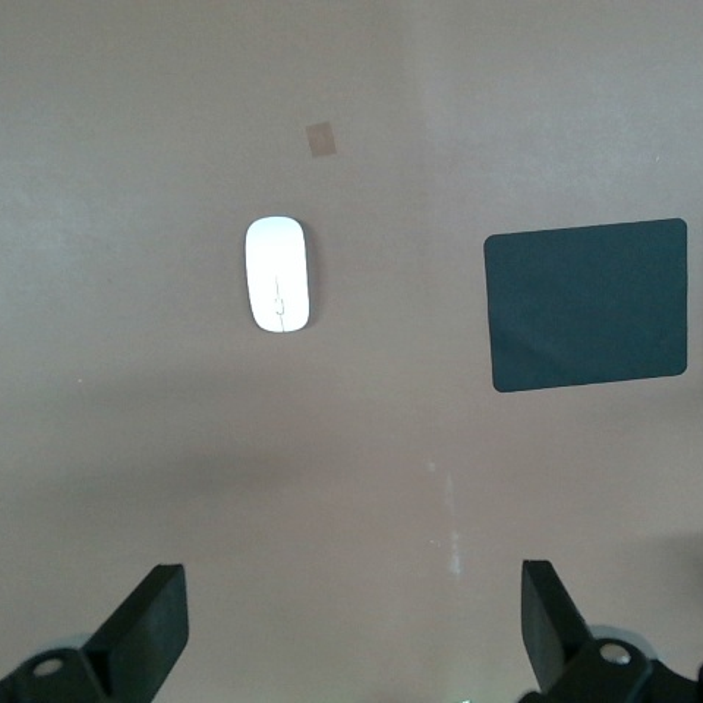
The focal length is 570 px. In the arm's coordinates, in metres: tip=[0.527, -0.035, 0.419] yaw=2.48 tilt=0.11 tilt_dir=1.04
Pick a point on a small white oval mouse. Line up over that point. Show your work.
Small white oval mouse: pixel (276, 248)
Where the gripper would land: (376, 336)
Error right in the picture ≈ -0.096 m
Error up in the picture ≈ 0.092 m
Picture right, in the arm's axes = (cos(yaw), sin(yaw)) = (cos(2.48), sin(2.48)) = (-0.789, 0.614)
Picture up, in the arm's axes = (-sin(yaw), cos(yaw)) = (-0.614, -0.789)
Move = error right × picture right + error up × picture up = -0.096 × (-0.789, 0.614) + 0.092 × (-0.614, -0.789) = (0.019, -0.132) m
Goal = tip + move = (0.527, -0.035) + (0.019, -0.132) = (0.546, -0.167) m
Length of the move = √(0.019² + (-0.132)²) = 0.133 m
Lined up already (within 0.02 m)? 0.133 ≥ 0.02, so no
